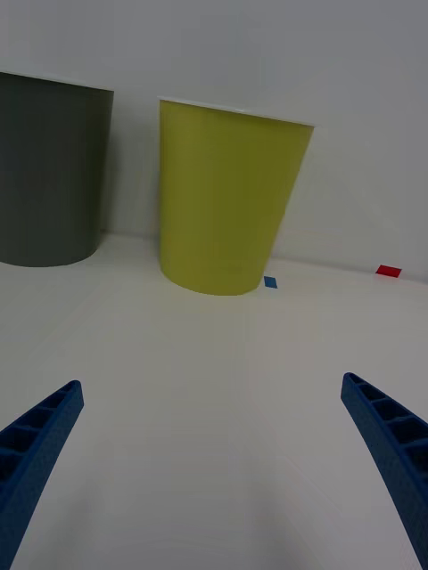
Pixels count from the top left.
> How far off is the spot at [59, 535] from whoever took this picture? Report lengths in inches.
Estimated at 7.8 in.
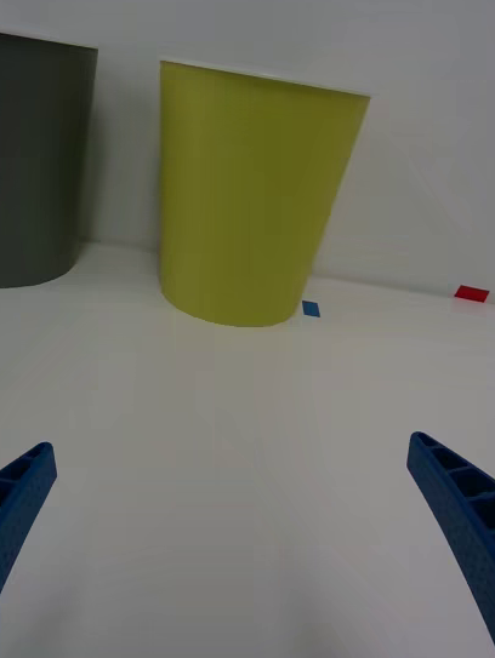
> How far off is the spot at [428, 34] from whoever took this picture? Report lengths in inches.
Estimated at 19.8 in.
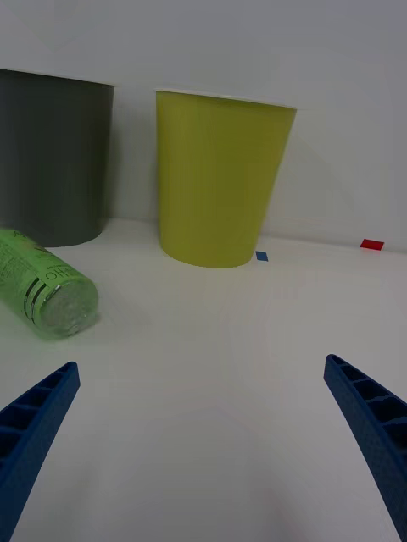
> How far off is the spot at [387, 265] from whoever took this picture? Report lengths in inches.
Estimated at 23.8 in.
